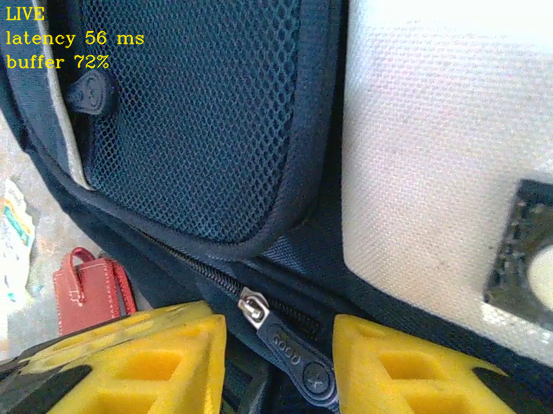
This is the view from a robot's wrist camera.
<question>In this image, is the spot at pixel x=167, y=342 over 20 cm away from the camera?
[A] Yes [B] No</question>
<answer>B</answer>
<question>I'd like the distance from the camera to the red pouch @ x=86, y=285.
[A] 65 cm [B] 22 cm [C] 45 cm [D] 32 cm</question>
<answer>B</answer>
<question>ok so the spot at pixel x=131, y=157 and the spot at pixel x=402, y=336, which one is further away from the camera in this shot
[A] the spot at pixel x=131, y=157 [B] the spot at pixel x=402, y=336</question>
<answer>A</answer>
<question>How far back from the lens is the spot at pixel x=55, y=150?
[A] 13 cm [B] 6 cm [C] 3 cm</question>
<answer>A</answer>
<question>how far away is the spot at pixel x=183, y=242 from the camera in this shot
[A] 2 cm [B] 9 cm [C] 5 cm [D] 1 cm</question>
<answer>B</answer>
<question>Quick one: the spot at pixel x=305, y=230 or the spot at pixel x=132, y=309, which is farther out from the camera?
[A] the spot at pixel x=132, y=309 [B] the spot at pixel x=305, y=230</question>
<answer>A</answer>
